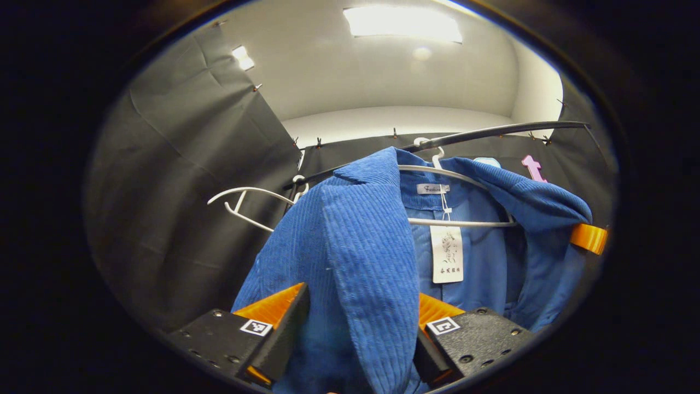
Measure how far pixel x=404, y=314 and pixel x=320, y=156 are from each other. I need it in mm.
1218 millimeters.
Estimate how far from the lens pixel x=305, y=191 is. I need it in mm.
472 millimeters.
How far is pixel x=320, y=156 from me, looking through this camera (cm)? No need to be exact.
119 centimeters.
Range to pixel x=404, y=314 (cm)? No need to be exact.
6 centimeters.
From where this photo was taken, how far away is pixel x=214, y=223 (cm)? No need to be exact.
52 centimeters.
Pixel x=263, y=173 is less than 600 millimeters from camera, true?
No.
